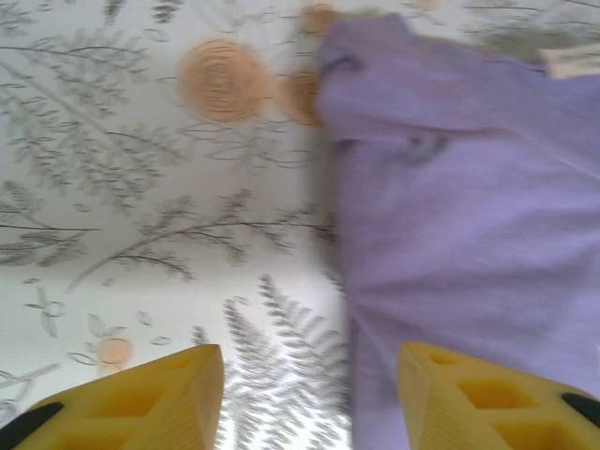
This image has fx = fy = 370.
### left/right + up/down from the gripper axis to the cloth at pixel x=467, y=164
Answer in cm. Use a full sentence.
The sideways and vertical offset from the gripper's axis to the cloth is 6.2 cm to the right and 3.2 cm up.

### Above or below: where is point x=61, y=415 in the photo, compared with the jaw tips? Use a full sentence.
In the photo, point x=61, y=415 is below the jaw tips.

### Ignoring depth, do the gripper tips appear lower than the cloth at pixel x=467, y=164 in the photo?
Yes.

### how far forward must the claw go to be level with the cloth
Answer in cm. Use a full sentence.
Depth-wise, along the approach, the cloth lies in front of the fingers by 6.8 cm.

